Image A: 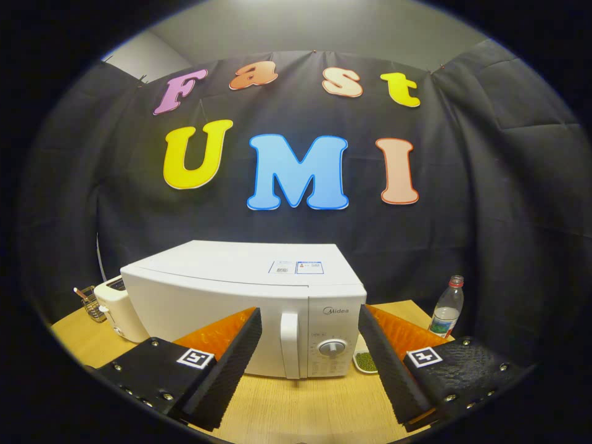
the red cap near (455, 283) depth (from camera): 26.5 cm
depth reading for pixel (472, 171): 50.2 cm
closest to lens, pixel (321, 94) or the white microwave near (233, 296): the white microwave near (233, 296)
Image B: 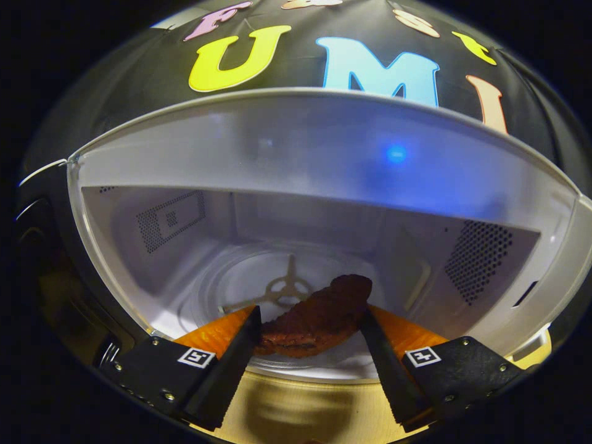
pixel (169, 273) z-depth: 19.7 cm
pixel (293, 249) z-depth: 30.2 cm
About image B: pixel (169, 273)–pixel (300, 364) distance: 17.9 cm
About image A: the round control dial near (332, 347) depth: 21.6 cm
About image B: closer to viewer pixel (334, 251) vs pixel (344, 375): pixel (344, 375)
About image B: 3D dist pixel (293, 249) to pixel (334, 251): 6.2 cm
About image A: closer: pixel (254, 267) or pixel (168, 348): pixel (168, 348)
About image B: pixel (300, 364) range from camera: 12.8 cm
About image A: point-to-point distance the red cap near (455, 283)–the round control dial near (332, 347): 25.5 cm
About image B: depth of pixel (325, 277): 24.8 cm
